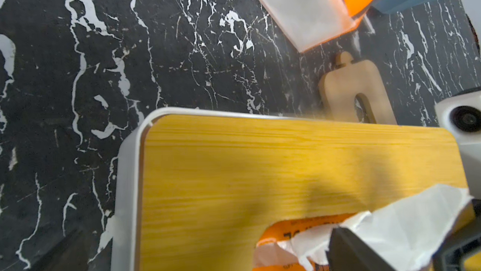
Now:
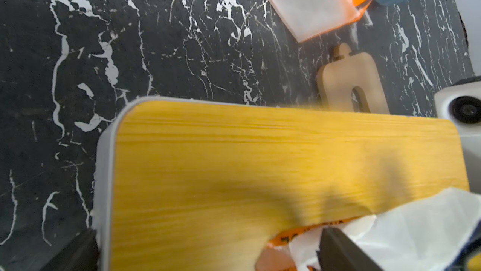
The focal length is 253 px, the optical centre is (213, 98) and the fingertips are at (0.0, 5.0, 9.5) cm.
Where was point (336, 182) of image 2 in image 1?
[329, 182]
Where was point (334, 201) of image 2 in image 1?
[327, 199]
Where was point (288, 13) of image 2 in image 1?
[288, 25]
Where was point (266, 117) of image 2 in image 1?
[264, 127]
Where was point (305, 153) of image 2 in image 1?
[299, 157]
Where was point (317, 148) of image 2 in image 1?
[310, 153]
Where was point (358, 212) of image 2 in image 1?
[352, 209]
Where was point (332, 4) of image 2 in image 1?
[329, 16]
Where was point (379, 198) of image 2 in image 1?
[371, 198]
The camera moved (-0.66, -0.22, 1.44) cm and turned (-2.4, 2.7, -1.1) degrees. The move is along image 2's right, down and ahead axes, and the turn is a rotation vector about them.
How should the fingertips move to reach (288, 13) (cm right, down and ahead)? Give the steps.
Match in image 1: (288, 25)
Lens distortion: small
With the camera's turn undone = (288, 25) rotated by (2.4, -2.7, 1.1) degrees = (278, 16)
Disparity in x = 278 - 288 = -10 px
Pixels from centre = 278 - 213 = 65 px
Depth = (focal length · move right - pixels from centre · move ahead) / disparity = (253 · (-0.66) - 65 · 1.44) / (-10) = (-166.98 - 93.6) / (-10) = -260.58 / (-10) = 26.1 cm
Right of the camera ≈ 7.8 cm
Down from the camera ≈ -8.3 cm
From the fingertips = (right, down, depth) - fingertips = (7.8, -8.3, 26.1) - (0.0, 5.0, 9.5) = (7.8, -13.3, 16.6) cm
Between the fingers? no
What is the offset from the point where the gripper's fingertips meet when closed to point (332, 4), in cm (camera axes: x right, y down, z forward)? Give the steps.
Match in image 1: (329, 16)
Lens distortion: small
With the camera's turn undone = (329, 16) rotated by (2.4, -2.7, 1.1) degrees = (318, 8)
Disparity in x = 318 - 332 = -14 px
Pixels from centre = 318 - 213 = 105 px
Depth = (focal length · move right - pixels from centre · move ahead) / disparity = (253 · (-0.66) - 105 · 1.44) / (-14) = (-166.98 - 151.2) / (-14) = -318.18 / (-14) = 22.7 cm
Right of the camera ≈ 10.8 cm
Down from the camera ≈ -7.9 cm
From the fingertips = (right, down, depth) - fingertips = (10.8, -7.9, 22.7) - (0.0, 5.0, 9.5) = (10.8, -12.9, 13.2) cm
Between the fingers? no
